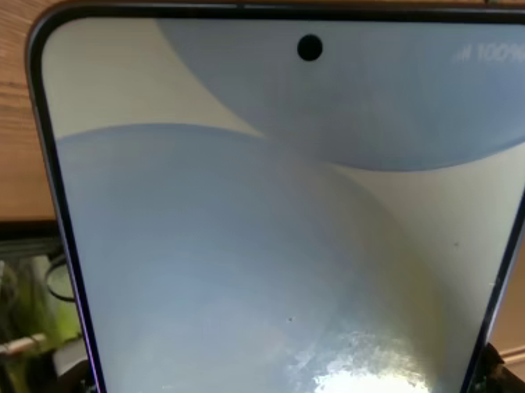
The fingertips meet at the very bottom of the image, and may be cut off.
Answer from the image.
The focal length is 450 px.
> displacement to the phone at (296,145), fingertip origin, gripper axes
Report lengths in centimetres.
right: 0.6, then up: 5.4, then back: 0.7
